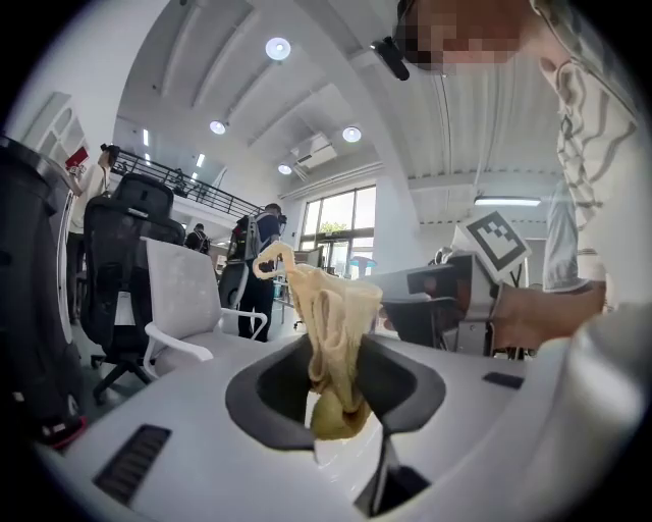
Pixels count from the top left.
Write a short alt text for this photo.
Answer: Fisheye view of a gripper holding a limp yellowish cloth in a bright room with office chairs and several people.
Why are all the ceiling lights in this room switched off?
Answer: They aren't off; several ceiling lights are glowing white.
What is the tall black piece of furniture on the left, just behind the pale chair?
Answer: It is a black office chair with a headrest.
Depth ordering question: the spot at (328, 202) in front of the spot at (390, 202) relative to the camera?
Answer: No.
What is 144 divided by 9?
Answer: 16
What's the range from the camera to the spot at (236, 131)?
Answer: 406 cm.
Distance from camera to the spot at (343, 162) minus distance to the spot at (205, 256): what is it?
Answer: 420 cm.
Of the two, the crumpled yellow cloth @ (340, 317) and the spot at (386, 184), which one is farther back?
Answer: The spot at (386, 184).
